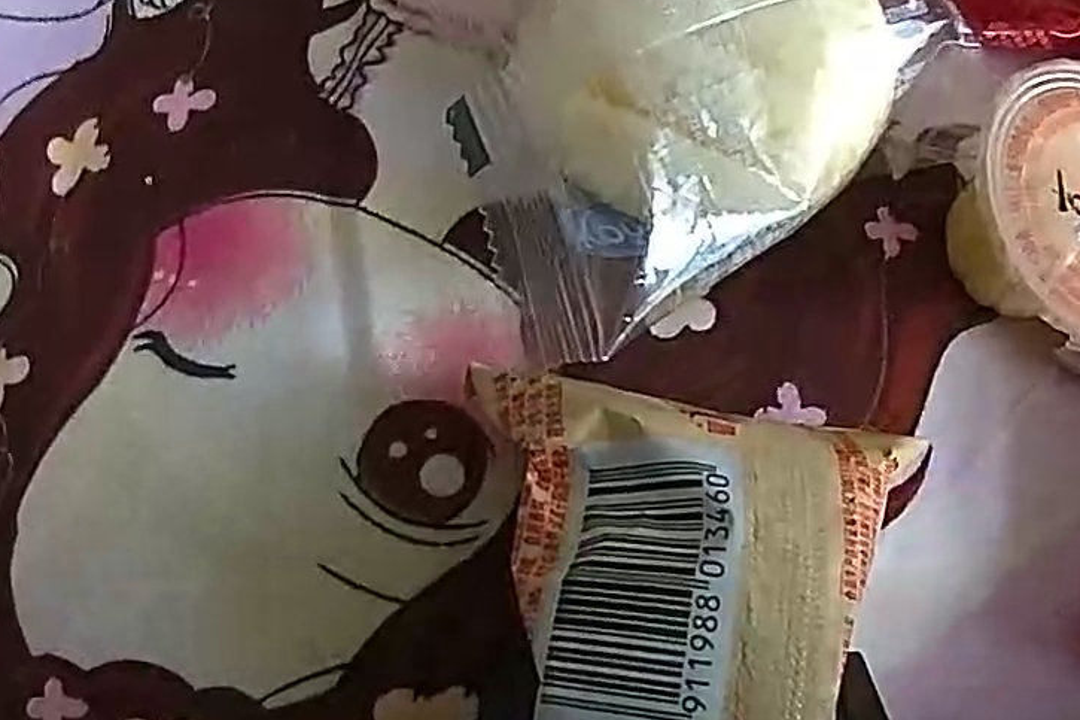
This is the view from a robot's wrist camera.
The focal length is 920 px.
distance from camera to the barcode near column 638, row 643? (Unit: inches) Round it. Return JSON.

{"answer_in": 4}

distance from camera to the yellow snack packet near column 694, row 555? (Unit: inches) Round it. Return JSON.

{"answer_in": 4}

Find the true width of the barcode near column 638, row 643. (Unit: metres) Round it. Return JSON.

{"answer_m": 0.02}

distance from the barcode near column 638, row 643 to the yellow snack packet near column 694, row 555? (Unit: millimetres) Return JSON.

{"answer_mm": 12}

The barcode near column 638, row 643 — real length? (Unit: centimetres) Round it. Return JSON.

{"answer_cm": 3}

